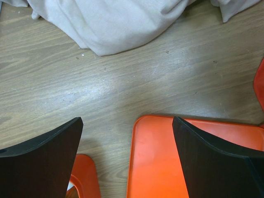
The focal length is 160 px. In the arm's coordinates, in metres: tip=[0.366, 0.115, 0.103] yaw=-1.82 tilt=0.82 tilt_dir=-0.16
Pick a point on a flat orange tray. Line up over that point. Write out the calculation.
Flat orange tray: pixel (165, 165)
Where the gripper would land: (134, 109)
Gap right in the picture: about 0.045 m
Gap up in the picture: about -0.084 m
Picture right, in the arm's axes = (cos(yaw), sin(yaw)) = (cos(-1.82), sin(-1.82)) = (-0.247, -0.969)
Picture up, in the arm's axes = (-sin(yaw), cos(yaw)) = (0.969, -0.247)
Move = gap right * picture right + gap up * picture up = 0.045 * (-0.247, -0.969) + (-0.084) * (0.969, -0.247) = (-0.093, -0.023) m
New position = tip + move = (0.366, 0.115) + (-0.093, -0.023) = (0.273, 0.092) m
Length of the move = sqrt((-0.093)^2 + (-0.023)^2) = 0.096 m
Lined up already (within 0.02 m)? 0.096 >= 0.02, so no
